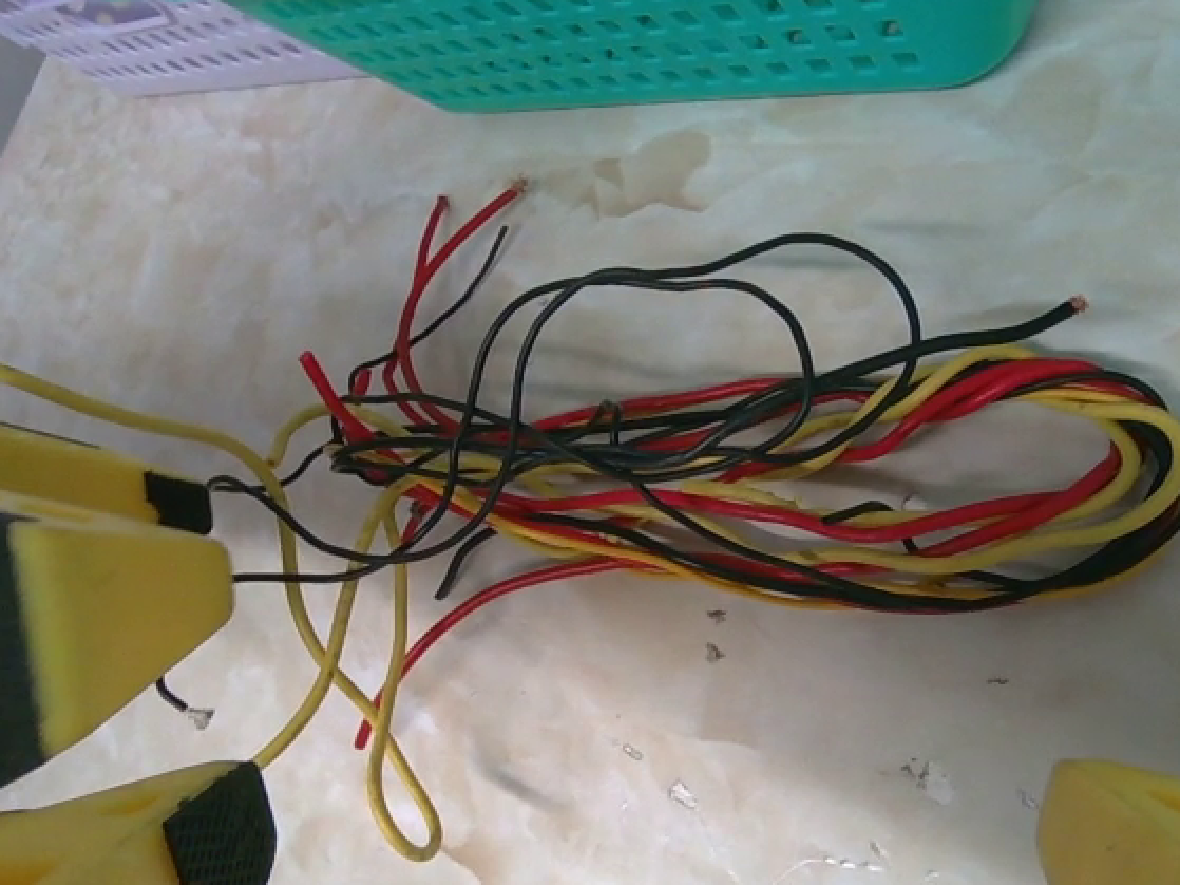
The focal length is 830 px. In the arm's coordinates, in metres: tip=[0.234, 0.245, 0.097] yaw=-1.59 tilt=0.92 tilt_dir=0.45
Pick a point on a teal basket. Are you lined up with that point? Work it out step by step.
Teal basket: at (469, 41)
Where the gripper would land if lowered straight down: (876, 792)
Gap right in the image ≈ -0.076 m
Gap up in the image ≈ 0.188 m
Image right, in the arm's axes = (cos(yaw), sin(yaw)) = (cos(-1.59), sin(-1.59)) = (-0.019, -1.000)
Image up, in the arm's axes = (-sin(yaw), cos(yaw)) = (1.000, -0.019)
Move = gap right * image right + gap up * image up = -0.076 * (-0.019, -1.000) + 0.188 * (1.000, -0.019) = (0.189, 0.072) m
New position = tip + move = (0.234, 0.245) + (0.189, 0.072) = (0.423, 0.317) m
Length of the move = sqrt(0.189^2 + 0.072^2) = 0.202 m
Lined up (within 0.02 m)? 0.202 >= 0.02, so no
